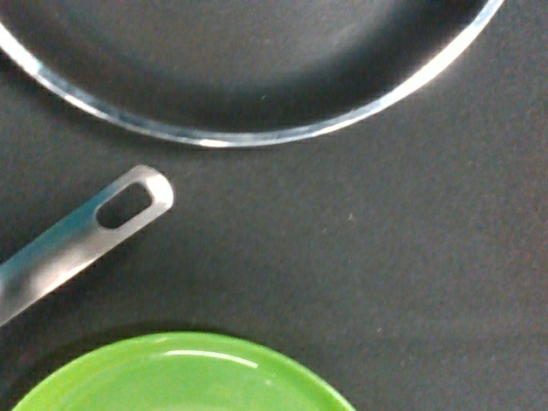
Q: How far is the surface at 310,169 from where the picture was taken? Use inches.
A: 9.1 inches
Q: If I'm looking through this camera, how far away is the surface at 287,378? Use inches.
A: 8.8 inches
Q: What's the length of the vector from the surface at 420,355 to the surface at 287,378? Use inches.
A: 2.4 inches
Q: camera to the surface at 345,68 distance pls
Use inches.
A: 8.8 inches
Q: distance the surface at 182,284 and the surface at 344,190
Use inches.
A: 3.3 inches
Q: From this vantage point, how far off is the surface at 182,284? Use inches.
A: 9.2 inches
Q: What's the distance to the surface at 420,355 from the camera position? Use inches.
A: 9.1 inches
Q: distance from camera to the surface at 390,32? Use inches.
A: 8.9 inches
